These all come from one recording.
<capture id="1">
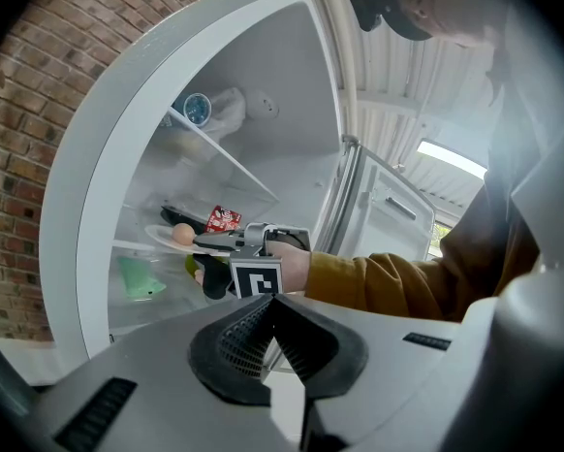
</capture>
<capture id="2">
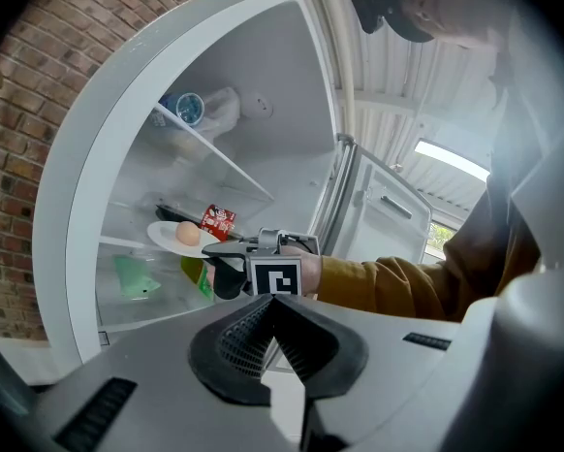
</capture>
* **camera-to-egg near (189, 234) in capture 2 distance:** 0.239 metres.
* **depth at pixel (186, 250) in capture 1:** 0.218 metres.
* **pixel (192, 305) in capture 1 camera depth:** 0.476 metres.
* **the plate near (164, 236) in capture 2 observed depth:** 0.222 metres.
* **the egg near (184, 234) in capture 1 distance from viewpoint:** 0.242 metres.
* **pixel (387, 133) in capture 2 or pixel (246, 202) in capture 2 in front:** Pixel (246, 202) in capture 2.
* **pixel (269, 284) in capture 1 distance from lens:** 0.132 metres.
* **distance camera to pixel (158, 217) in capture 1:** 0.378 metres.
